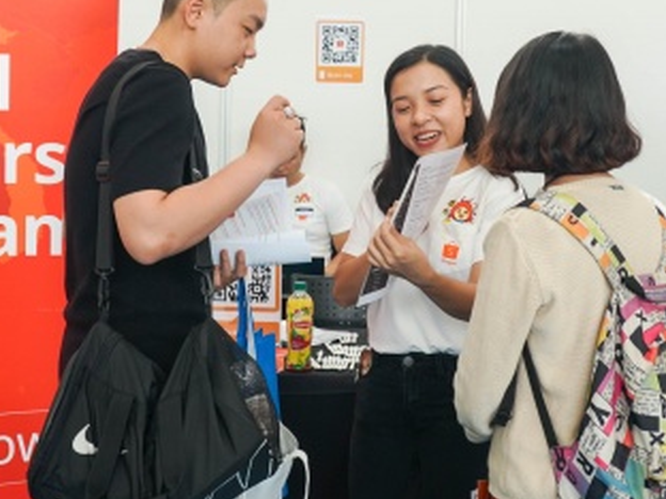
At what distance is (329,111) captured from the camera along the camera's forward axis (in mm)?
4410

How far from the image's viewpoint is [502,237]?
152 cm

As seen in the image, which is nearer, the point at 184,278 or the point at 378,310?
the point at 184,278

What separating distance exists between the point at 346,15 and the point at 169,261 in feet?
9.71

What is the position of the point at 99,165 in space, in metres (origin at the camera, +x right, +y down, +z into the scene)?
(-0.33, -0.12, 1.45)

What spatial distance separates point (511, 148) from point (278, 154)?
0.38 meters

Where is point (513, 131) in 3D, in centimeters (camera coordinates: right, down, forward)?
(29, -19, 160)

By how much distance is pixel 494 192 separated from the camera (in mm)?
2193

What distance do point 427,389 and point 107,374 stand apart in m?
0.88

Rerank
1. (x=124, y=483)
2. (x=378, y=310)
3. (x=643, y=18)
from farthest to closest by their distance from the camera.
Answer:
(x=643, y=18), (x=378, y=310), (x=124, y=483)

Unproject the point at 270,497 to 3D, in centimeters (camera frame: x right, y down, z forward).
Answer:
(-11, 45, 188)

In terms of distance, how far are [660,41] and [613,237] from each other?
295cm

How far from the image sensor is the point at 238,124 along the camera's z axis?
4.41 metres

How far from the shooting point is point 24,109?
219 centimetres

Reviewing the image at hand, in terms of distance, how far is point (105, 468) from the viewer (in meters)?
1.41

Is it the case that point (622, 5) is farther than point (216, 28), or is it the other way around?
point (622, 5)

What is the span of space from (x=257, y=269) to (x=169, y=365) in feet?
4.59

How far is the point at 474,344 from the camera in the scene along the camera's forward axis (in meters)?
1.57

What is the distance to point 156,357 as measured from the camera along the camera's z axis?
4.91 feet

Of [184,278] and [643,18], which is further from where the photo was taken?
[643,18]

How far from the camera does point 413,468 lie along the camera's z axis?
2235 mm

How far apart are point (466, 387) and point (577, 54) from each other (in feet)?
1.82

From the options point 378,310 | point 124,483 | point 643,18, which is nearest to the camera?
point 124,483
